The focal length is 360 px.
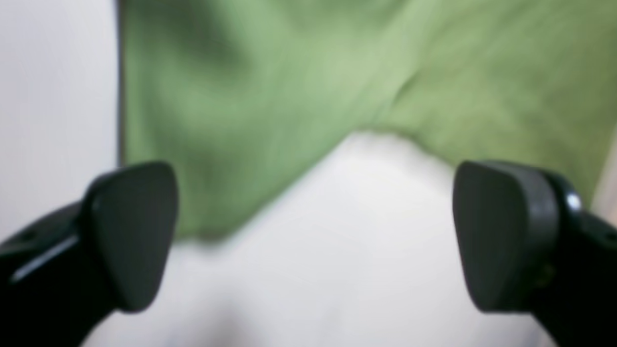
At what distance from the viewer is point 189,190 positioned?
0.168 meters

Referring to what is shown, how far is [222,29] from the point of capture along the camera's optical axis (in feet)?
0.549

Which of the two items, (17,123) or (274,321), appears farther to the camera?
(274,321)

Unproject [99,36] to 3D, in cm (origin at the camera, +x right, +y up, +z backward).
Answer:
(-7.7, 5.0, -14.0)

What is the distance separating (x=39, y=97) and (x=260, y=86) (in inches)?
3.44

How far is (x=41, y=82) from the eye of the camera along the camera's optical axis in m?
0.133

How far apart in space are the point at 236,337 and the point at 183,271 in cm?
5.0

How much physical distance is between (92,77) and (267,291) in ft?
0.419

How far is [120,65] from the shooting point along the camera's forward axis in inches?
5.87

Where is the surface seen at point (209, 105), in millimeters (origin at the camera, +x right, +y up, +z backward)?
(-45, 30, -169)

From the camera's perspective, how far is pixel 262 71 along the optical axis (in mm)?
181

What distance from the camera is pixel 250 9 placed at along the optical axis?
0.173 meters

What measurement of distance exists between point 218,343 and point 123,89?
12.9cm

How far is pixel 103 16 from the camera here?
139mm

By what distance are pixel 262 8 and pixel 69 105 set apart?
9.2cm

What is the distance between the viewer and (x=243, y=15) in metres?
0.171

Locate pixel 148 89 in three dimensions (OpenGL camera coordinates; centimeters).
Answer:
(-6.6, 3.4, -15.5)

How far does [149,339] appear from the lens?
0.545ft

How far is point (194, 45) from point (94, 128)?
5.4 centimetres

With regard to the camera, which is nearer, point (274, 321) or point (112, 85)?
point (112, 85)
